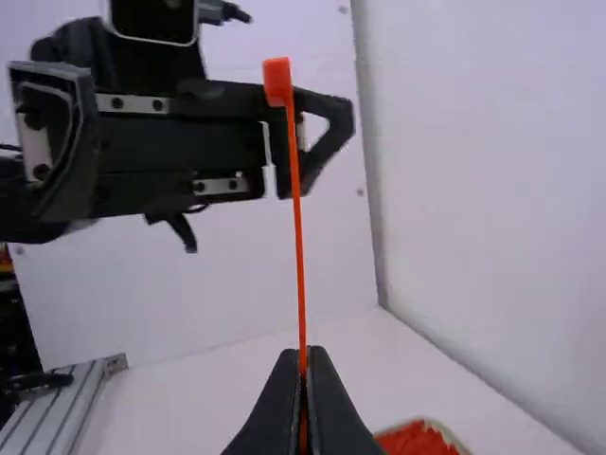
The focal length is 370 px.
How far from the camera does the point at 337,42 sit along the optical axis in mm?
842

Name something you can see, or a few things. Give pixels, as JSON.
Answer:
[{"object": "tie", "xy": [294, 217]}]

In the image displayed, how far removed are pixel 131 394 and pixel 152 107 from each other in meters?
0.694

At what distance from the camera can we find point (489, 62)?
0.541 meters

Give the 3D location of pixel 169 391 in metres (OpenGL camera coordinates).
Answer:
(-0.257, -0.307, -0.707)

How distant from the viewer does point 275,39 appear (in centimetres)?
80.2

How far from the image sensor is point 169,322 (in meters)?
0.822

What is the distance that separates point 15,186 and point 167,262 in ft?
1.913

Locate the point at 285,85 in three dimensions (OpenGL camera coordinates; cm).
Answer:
(-0.4, 3.4, -8.7)

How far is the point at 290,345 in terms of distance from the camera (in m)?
0.827

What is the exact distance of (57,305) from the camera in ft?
2.474

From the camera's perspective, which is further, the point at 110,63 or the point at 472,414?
the point at 472,414

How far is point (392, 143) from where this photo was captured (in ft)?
2.713

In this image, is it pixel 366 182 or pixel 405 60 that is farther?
pixel 366 182

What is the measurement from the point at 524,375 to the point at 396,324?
0.323m

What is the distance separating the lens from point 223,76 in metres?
0.783

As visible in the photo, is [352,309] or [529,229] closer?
[529,229]

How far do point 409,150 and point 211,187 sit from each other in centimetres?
63.5
